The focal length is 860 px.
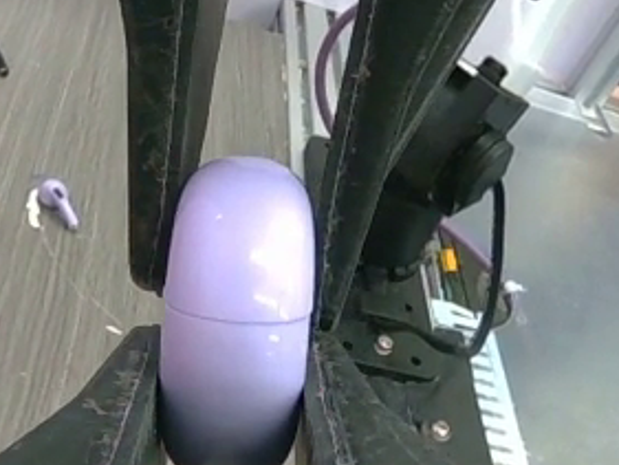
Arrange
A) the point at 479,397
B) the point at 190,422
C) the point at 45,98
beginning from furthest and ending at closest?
1. the point at 45,98
2. the point at 479,397
3. the point at 190,422

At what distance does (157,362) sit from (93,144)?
1.383 feet

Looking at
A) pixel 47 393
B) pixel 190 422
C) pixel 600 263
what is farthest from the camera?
pixel 600 263

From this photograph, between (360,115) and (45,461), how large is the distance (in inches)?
2.53

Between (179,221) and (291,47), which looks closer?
(179,221)

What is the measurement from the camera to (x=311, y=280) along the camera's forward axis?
0.121 m

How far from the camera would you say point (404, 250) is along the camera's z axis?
50.3 cm

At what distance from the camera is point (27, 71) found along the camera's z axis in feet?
1.811

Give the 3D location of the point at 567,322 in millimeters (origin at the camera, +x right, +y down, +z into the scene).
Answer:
(165, 58, 570)

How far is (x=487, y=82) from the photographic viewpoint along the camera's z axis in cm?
42.2

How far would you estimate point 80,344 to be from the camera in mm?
409

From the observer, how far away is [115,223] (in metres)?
0.480

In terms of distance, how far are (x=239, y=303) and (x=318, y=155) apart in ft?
1.564

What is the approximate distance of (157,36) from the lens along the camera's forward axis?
0.119 m

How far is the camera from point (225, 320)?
11.0 cm

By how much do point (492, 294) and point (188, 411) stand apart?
0.382m

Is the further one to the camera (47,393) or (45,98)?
(45,98)

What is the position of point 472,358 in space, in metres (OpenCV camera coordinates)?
(0.094, 0.073, 0.510)

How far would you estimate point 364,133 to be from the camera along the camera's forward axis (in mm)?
124

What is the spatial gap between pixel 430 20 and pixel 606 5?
72.0cm

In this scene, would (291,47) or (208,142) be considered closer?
(208,142)

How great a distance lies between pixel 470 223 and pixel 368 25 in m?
0.511

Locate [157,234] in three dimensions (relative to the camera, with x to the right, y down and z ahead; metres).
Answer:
(-0.023, 0.000, 0.130)
